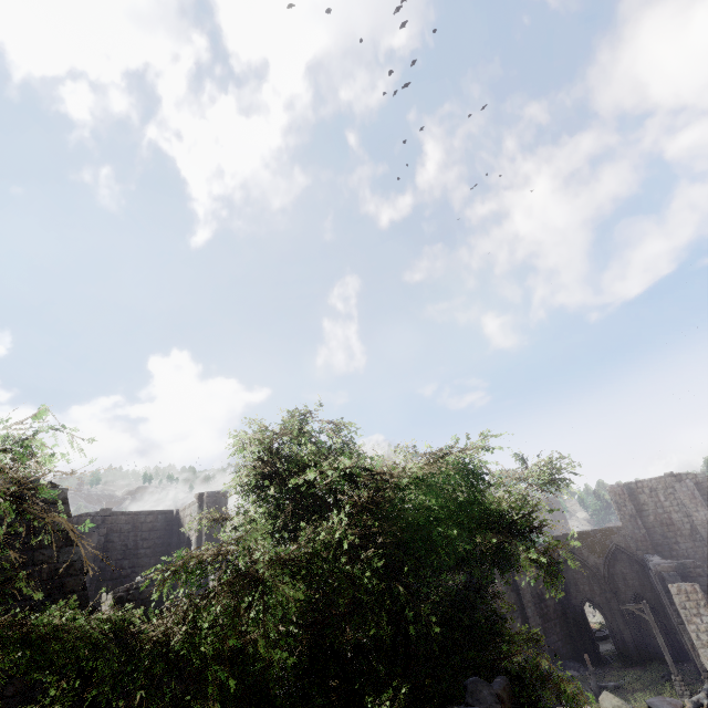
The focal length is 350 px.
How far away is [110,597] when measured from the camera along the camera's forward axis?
12445 mm

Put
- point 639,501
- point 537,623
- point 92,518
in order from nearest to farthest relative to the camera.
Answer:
point 92,518 < point 537,623 < point 639,501

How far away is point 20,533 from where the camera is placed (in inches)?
462

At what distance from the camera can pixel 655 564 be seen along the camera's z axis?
79.0 ft

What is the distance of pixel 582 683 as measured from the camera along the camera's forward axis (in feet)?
85.8

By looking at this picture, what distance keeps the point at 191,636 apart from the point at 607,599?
39.2 meters

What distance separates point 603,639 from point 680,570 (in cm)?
2198

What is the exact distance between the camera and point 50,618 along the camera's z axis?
6.04 metres

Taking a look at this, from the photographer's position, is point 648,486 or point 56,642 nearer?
point 56,642

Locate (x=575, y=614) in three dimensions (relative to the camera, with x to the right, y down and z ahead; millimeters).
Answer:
(20187, 23711, 32219)

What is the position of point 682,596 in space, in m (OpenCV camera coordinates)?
(17.97, 13.30, 19.39)

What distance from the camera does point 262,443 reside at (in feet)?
28.7

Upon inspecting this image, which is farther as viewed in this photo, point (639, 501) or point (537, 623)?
point (639, 501)

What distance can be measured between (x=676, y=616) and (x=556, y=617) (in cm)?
1151

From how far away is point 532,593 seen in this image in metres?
31.9

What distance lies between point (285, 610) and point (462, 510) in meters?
4.67

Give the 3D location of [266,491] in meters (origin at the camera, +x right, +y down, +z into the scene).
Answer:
(-2.12, 3.33, 8.55)

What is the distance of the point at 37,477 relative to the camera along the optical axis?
12.5ft

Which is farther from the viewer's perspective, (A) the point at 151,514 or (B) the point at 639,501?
(B) the point at 639,501

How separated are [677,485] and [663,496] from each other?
1566 millimetres

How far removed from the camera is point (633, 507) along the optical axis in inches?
1303

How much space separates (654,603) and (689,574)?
10.6 meters

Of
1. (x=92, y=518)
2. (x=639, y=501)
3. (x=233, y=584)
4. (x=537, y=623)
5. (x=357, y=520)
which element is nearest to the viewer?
(x=233, y=584)
